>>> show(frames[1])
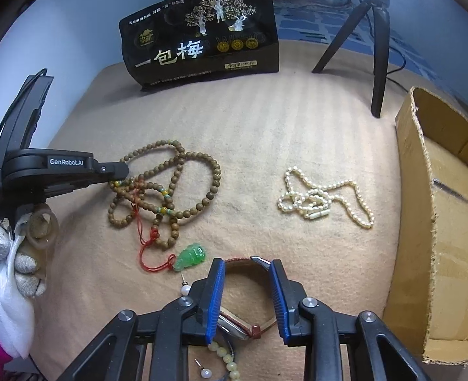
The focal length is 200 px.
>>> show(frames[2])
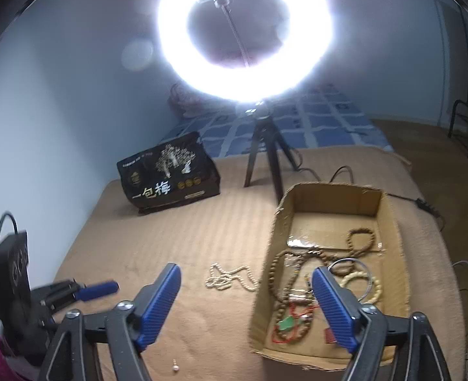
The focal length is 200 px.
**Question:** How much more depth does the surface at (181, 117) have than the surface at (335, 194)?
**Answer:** Around 0.875 m.

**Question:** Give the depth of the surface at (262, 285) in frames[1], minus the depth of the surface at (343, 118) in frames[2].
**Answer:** -0.533 m.

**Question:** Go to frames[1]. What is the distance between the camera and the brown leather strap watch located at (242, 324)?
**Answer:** Around 0.109 m.

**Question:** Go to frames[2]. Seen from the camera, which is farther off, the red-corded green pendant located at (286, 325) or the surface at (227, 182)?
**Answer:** The surface at (227, 182).

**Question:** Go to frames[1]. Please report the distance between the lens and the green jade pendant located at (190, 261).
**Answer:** Around 0.147 m.

